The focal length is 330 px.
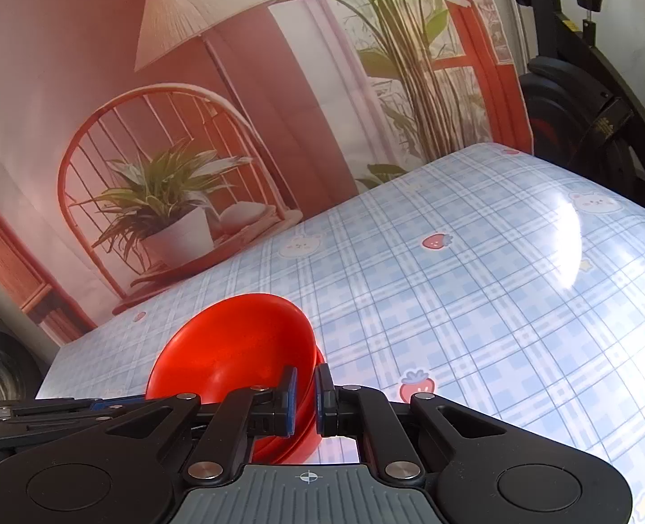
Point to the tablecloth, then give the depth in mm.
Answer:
[477,316], 235 mm

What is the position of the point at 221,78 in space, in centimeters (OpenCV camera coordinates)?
(-15.2, -29.1, 45.3)

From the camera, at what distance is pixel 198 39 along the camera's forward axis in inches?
16.04

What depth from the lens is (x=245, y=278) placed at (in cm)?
42.7

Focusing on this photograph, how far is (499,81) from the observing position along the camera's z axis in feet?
1.617

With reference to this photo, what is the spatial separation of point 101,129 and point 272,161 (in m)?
0.311

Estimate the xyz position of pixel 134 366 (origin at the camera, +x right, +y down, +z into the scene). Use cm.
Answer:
(-24.7, 13.4, 37.7)

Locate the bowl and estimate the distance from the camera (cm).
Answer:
(230, 347), 20.3 cm

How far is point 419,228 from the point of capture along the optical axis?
0.351m

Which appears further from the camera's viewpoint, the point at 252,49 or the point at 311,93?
the point at 311,93

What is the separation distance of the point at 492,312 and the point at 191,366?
0.715 feet

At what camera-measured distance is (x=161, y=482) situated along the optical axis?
0.046 m

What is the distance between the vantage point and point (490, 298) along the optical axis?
0.791 ft

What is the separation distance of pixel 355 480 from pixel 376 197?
425mm

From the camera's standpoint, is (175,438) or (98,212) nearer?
(175,438)

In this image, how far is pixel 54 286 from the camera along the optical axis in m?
0.579

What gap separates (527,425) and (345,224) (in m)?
0.319

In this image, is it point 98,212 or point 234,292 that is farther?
point 98,212

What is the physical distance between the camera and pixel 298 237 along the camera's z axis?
1.484ft
